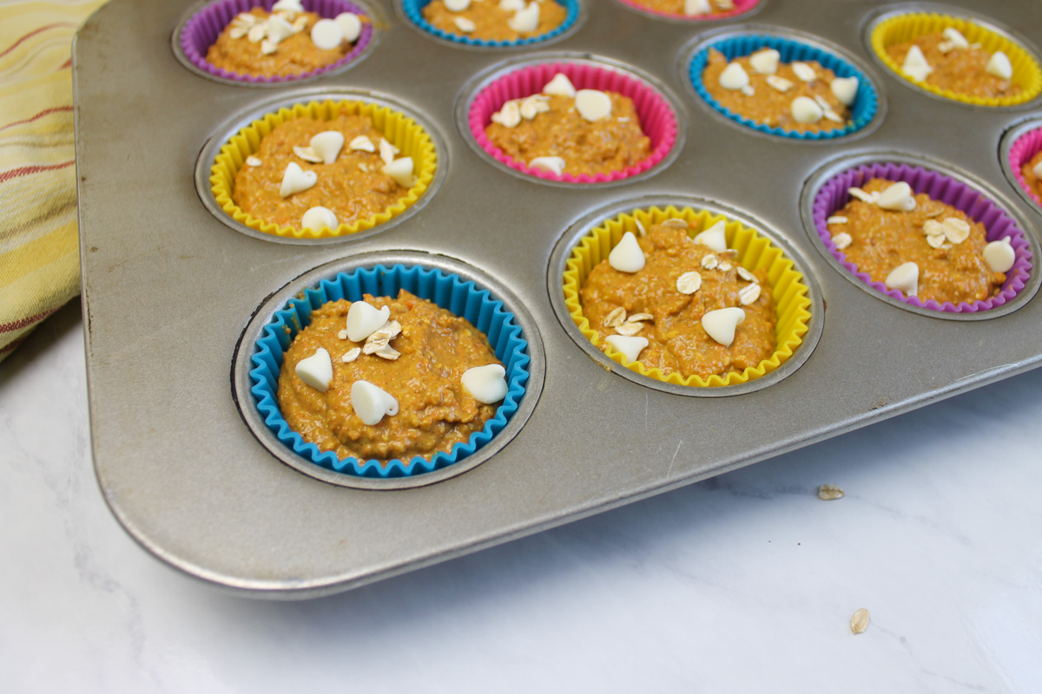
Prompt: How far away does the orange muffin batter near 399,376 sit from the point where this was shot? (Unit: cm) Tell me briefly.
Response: I'd estimate 21.6 cm.

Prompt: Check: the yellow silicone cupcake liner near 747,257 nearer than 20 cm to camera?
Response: no

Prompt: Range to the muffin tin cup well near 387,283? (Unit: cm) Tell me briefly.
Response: Looks like 23.9 cm.

